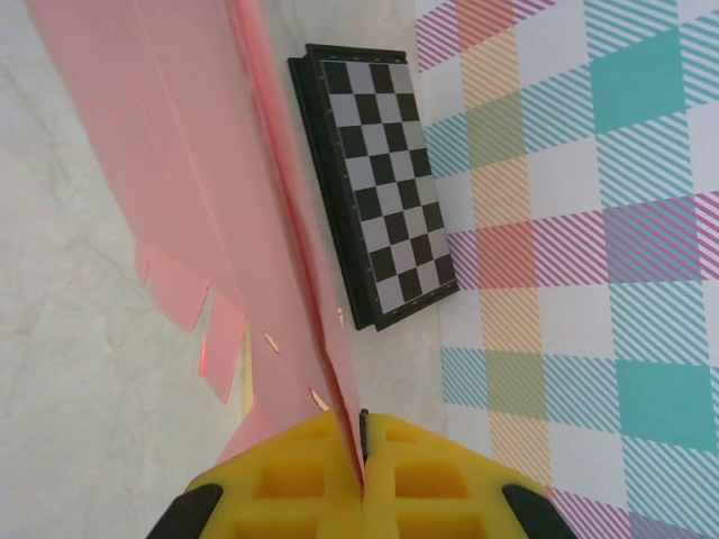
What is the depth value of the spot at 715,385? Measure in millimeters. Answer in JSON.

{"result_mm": 440}

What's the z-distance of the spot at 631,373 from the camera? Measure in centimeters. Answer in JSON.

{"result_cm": 49.6}

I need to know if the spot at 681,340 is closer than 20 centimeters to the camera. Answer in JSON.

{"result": false}

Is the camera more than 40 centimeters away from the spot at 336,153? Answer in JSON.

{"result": true}

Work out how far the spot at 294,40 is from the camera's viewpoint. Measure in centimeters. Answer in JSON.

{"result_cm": 55.1}

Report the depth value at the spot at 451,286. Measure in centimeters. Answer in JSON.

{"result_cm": 65.7}

